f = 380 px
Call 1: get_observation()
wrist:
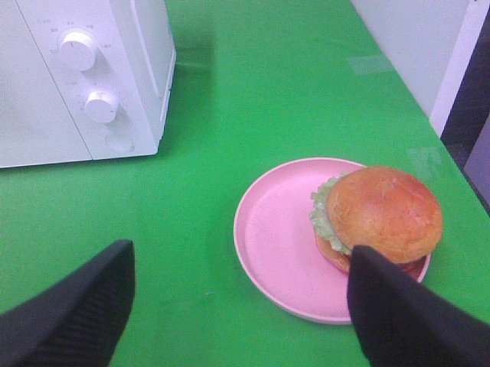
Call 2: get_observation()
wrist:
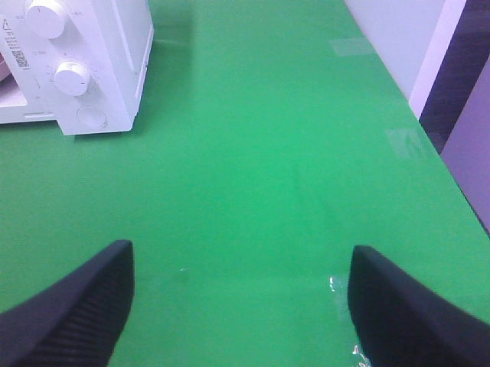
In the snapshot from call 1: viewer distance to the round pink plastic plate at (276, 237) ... 43.8cm
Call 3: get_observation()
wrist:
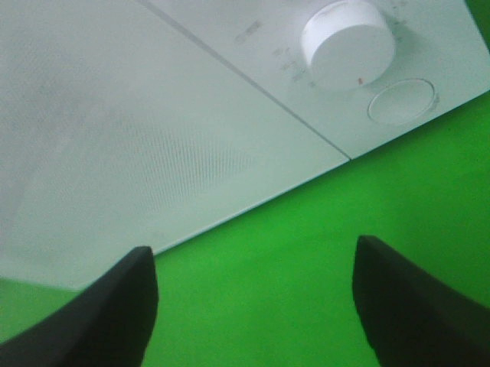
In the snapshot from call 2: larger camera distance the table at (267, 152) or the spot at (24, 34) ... The table at (267, 152)
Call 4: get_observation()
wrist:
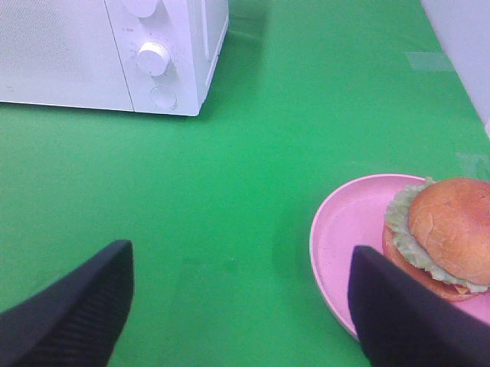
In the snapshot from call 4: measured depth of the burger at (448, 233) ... 33.0cm
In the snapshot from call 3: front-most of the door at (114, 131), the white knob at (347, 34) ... The white knob
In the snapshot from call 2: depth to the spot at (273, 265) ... 39.1cm
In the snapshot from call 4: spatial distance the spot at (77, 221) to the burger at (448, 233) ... 37.6cm
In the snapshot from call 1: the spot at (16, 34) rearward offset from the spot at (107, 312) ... 30.8cm
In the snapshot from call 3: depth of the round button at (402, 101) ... 19.9cm
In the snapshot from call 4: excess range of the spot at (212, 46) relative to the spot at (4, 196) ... 12.0cm
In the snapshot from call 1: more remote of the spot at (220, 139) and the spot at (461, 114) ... The spot at (461, 114)
